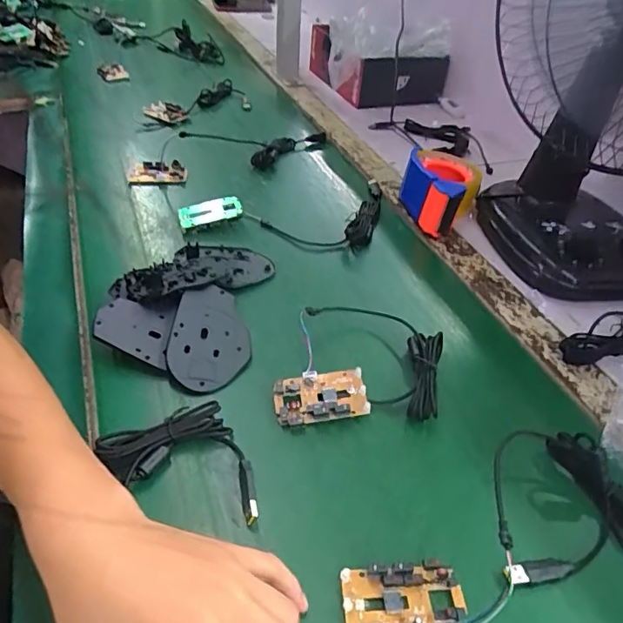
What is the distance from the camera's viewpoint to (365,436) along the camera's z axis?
16.93 inches

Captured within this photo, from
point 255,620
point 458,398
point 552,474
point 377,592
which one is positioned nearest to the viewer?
point 255,620

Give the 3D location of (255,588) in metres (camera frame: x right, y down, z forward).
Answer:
(-0.030, 0.150, 0.276)

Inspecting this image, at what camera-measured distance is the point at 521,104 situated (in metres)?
0.522

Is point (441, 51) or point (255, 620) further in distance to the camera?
point (441, 51)

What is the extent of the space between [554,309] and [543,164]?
0.664 ft

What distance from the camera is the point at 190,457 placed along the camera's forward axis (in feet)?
1.327

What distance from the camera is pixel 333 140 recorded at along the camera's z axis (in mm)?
922

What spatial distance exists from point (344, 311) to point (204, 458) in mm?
206

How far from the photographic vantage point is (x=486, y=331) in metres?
0.537

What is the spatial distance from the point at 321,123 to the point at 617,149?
0.600m

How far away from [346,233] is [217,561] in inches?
17.01

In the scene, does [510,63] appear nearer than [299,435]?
No

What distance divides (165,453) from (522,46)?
1.640ft

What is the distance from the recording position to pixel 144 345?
0.471 m

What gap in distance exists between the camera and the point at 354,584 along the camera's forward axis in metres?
0.334

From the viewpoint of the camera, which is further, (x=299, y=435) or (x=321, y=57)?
(x=321, y=57)

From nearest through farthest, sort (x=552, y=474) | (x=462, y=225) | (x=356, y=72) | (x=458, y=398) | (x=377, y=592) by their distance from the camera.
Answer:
(x=377, y=592), (x=552, y=474), (x=458, y=398), (x=462, y=225), (x=356, y=72)

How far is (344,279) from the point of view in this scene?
58.1cm

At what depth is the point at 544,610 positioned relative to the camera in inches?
13.07

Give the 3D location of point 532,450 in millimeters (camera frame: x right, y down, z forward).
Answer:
(182, 115, 420)

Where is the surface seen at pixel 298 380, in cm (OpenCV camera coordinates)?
(-1.2, 6.1, 44.9)

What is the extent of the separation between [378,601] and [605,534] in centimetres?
17.6
